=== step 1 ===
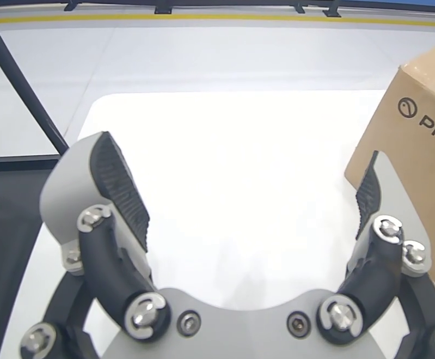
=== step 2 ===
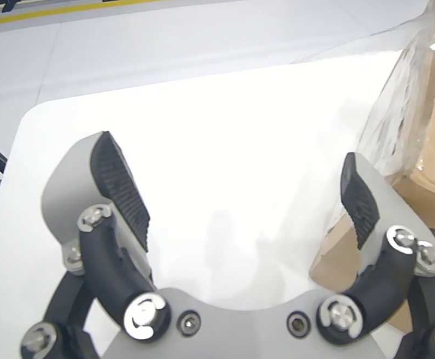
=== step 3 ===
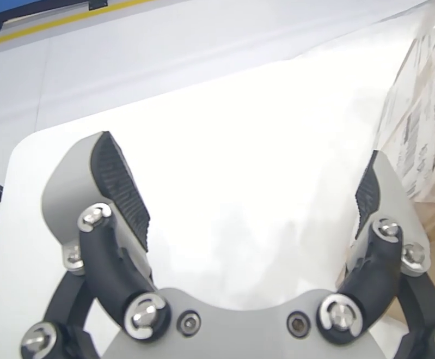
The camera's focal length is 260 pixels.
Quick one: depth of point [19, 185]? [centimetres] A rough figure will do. 30
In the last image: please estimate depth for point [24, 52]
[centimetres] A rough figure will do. 165
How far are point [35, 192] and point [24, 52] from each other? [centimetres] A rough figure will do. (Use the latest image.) 191
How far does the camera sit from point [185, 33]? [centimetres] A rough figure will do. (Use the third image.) 154
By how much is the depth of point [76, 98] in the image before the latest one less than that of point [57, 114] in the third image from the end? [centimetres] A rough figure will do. 99
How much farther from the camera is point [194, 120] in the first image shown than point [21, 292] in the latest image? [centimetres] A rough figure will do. 14
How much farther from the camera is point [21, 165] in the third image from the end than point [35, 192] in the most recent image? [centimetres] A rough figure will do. 35
